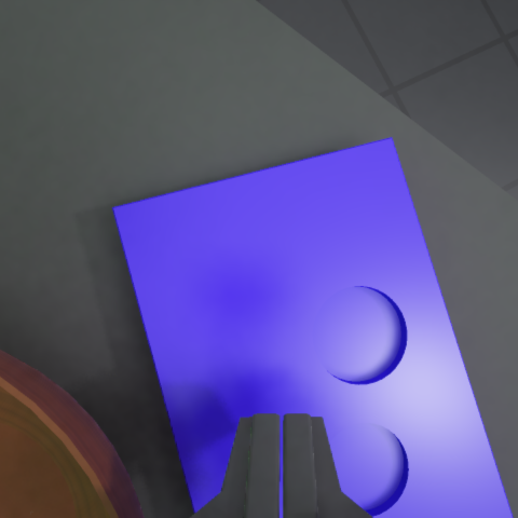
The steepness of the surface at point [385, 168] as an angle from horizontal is 0°.
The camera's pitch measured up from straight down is 6°.
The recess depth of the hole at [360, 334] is 0.2 in.
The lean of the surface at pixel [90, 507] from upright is 56°.
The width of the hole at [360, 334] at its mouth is 1.2 in.
